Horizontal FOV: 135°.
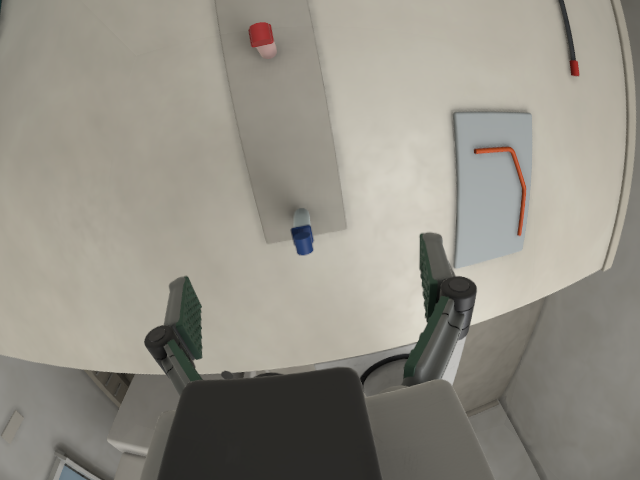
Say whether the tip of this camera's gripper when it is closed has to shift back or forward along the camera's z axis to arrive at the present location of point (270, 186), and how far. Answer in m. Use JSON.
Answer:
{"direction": "forward", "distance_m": 0.142}

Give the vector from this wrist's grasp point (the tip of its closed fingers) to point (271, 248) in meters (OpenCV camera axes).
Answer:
(-0.051, -0.009, 0.179)

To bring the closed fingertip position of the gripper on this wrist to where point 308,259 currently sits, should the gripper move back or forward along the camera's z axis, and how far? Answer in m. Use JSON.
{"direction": "forward", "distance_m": 0.190}

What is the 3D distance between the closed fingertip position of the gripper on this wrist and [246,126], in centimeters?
19.3

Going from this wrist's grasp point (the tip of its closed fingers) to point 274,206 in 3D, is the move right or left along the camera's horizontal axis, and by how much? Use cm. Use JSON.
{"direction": "left", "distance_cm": 4.3}

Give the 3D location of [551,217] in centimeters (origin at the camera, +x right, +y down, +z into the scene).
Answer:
(39.9, -3.9, 35.0)

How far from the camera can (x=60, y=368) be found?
1.155m

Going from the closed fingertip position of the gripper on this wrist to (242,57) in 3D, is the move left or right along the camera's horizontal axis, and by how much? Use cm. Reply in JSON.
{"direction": "left", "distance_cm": 7.2}

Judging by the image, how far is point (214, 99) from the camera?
25.6cm

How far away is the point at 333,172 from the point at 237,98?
0.442ft

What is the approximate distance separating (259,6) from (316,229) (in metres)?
0.270

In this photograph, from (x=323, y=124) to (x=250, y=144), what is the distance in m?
0.082

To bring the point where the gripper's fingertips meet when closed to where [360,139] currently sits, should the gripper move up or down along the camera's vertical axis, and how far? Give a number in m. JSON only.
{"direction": "up", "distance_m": 0.132}

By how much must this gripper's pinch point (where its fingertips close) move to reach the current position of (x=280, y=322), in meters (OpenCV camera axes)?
(-0.049, 0.103, 0.231)

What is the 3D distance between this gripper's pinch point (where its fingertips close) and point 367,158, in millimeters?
191

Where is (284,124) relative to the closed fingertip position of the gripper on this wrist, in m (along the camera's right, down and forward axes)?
(-0.028, -0.142, 0.114)

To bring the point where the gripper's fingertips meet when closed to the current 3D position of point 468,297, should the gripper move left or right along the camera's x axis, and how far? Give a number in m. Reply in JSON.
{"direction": "right", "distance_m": 0.068}

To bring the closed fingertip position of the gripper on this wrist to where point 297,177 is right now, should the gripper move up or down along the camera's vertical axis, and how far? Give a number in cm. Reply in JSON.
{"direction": "up", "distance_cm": 8.9}

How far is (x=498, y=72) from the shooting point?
0.254 metres

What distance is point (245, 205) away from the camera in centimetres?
31.1
